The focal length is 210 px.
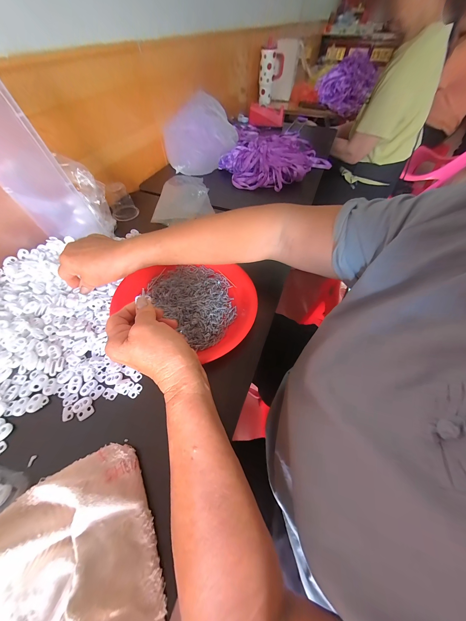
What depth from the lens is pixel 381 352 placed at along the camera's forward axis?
0.21m

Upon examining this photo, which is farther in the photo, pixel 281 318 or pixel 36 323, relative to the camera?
pixel 281 318

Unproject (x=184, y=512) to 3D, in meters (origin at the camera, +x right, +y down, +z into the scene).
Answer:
(-0.040, 0.166, 0.169)

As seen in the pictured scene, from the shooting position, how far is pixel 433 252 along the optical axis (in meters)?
0.18

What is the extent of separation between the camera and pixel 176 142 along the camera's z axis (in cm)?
61.5

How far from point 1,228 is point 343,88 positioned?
67.97 inches

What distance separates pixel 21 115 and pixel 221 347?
0.38 m

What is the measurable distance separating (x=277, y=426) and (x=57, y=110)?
29.03 inches

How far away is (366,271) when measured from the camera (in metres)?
0.23

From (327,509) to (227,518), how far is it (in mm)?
90

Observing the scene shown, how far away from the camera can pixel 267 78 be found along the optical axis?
43.96 inches

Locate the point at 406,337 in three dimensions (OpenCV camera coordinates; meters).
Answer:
(0.166, 0.026, 0.197)

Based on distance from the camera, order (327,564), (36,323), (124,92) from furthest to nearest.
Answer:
(124,92)
(36,323)
(327,564)

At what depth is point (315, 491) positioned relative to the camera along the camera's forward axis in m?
0.20

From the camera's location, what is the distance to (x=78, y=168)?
36.9cm

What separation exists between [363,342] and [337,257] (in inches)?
4.04

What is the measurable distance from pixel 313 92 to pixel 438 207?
152.2cm

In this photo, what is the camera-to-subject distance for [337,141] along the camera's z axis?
914mm

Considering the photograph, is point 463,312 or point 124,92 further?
point 124,92

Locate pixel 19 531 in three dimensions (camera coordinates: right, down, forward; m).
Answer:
(-0.180, 0.187, 0.174)

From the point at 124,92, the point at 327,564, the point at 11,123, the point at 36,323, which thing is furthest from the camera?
the point at 124,92

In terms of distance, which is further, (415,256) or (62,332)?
(62,332)

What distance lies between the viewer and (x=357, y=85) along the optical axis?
1152mm
